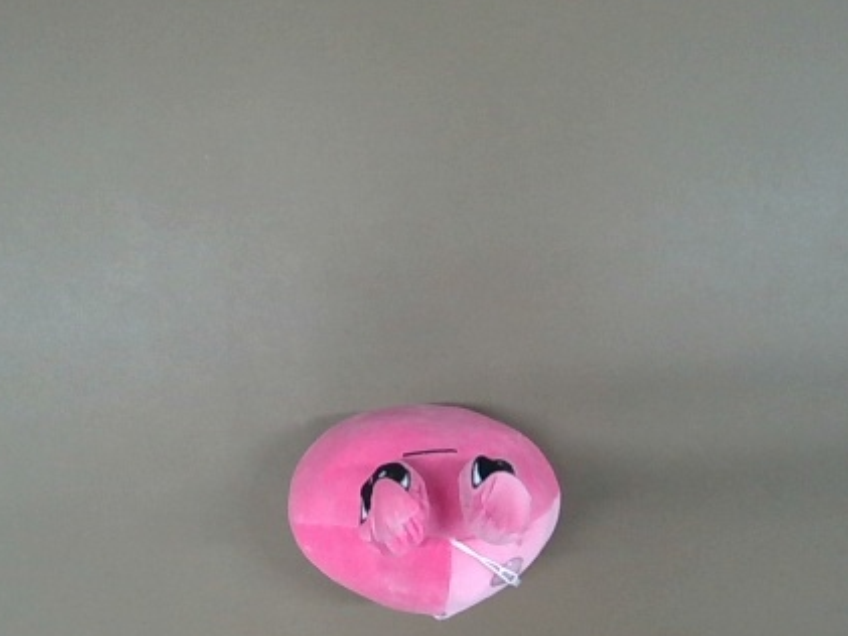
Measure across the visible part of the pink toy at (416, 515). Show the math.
True span ≈ 15.6 cm
Opposite edges: (374, 600), (468, 411)
Span in the image = sqrt((468 - 374)^2 + (600 - 411)^2) = 211 px
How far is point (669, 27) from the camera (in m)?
0.61
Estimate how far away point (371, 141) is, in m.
0.61
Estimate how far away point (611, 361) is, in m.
0.63
